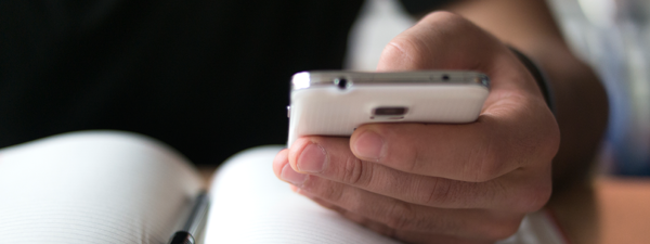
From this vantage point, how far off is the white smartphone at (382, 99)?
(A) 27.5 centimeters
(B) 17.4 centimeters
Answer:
B
